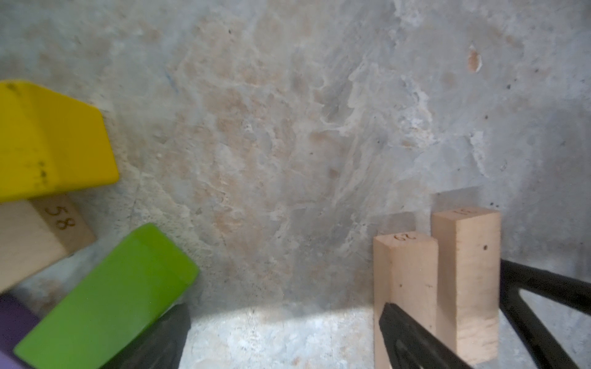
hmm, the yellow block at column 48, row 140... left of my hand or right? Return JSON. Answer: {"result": "left"}
